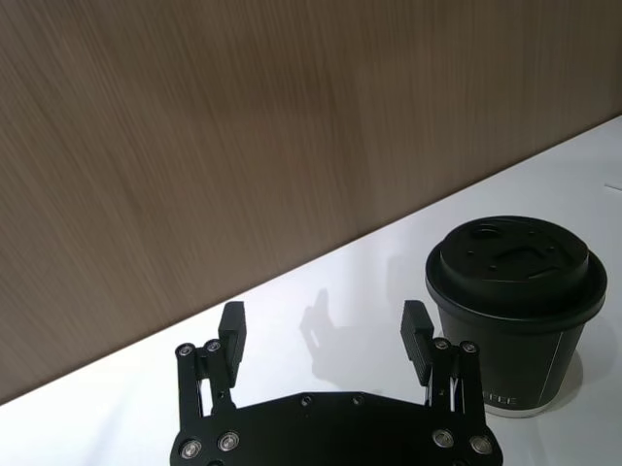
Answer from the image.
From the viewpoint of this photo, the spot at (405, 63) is 39.8 centimetres away.
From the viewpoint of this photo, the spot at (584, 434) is 22.0 centimetres away.
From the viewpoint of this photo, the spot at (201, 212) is 35.8 centimetres away.
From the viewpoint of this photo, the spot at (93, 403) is 31.9 centimetres away.
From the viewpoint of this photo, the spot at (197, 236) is 36.6 centimetres away.
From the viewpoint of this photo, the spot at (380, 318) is 33.5 centimetres away.
